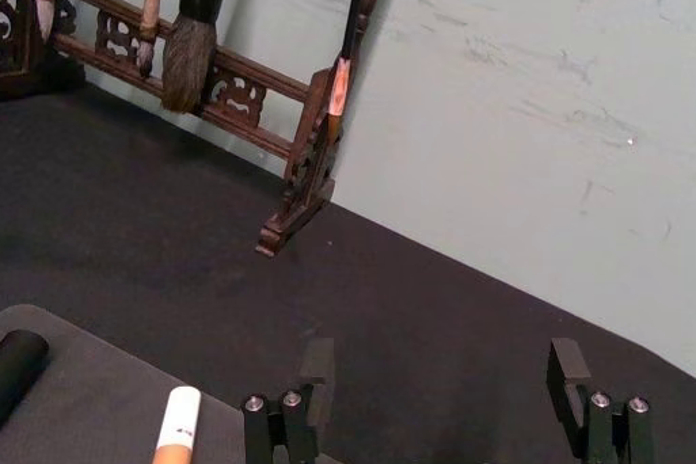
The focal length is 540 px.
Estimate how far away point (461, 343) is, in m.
0.352
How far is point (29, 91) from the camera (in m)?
0.426
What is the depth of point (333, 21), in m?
0.398
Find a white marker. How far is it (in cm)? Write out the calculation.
Pixel: (171, 460)
Opposite edges: (156, 446), (190, 454)
Apparent size = sqrt((190 - 156)**2 + (454 - 446)**2) = 35 px
True size ~ 1.4 cm
Depth = focal length * true size / apparent size = 540 * 1.4 / 35 = 21.6 cm
